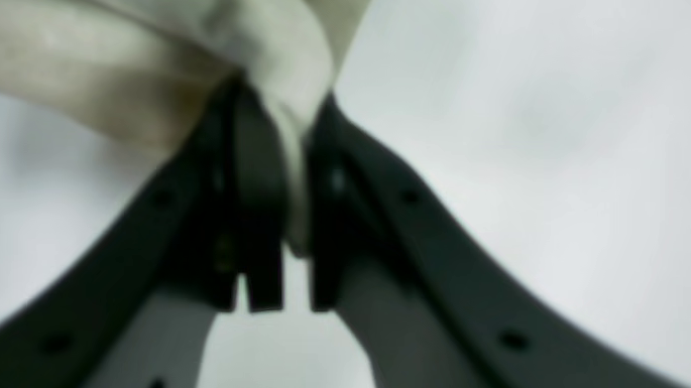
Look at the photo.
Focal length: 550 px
[request] Would the point at column 56, row 375 be more than 0.8 inches from the camera in this shot?
(A) Yes (B) No
[reply] (A) Yes
[request] Need the closer of the point at column 141, row 292 and the point at column 352, row 21 to the camera.
(A) the point at column 352, row 21 (B) the point at column 141, row 292
[reply] (B) the point at column 141, row 292
[request] Estimate depth: the point at column 128, row 73.
(A) 6 inches (B) 1 inch (C) 2 inches (D) 3 inches
[reply] (A) 6 inches
